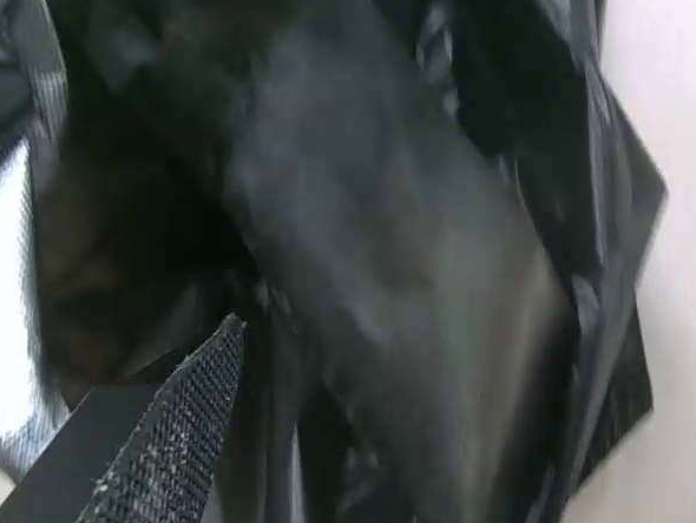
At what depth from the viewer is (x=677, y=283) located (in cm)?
31.8

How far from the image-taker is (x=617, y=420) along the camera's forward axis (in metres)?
0.31

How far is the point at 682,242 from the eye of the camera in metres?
0.31

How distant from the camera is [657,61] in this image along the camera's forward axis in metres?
0.29
